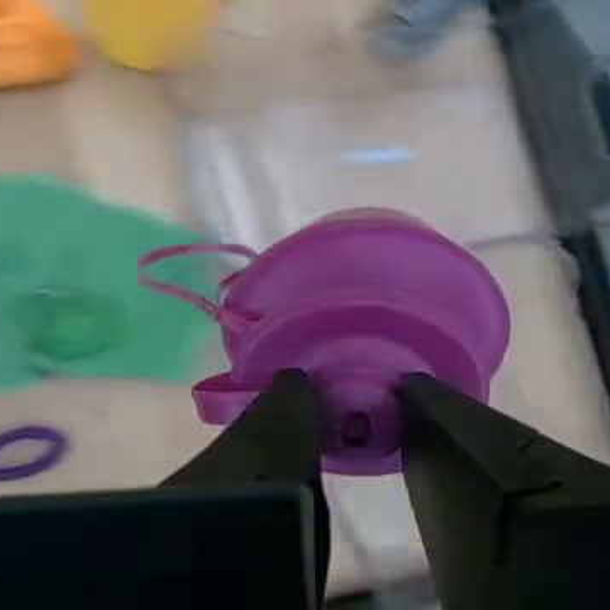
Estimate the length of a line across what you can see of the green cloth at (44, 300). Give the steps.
Actual size ~ 13.2 cm
Edge pixels: (35, 177), (50, 375)
Size in pixels = sqrt((50 - 35)**2 + (375 - 177)**2) = 199 px
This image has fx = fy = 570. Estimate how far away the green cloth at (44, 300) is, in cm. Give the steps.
Distance = focal length * actual size / size in pixels = 570 * 13.2 / 199 = 37.8 cm
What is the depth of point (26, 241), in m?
0.38
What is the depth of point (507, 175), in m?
0.44
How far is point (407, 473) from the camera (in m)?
0.11
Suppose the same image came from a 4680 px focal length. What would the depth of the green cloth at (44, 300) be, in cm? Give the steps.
Distance = focal length * actual size / size in pixels = 4680 * 13.2 / 199 = 310.4 cm
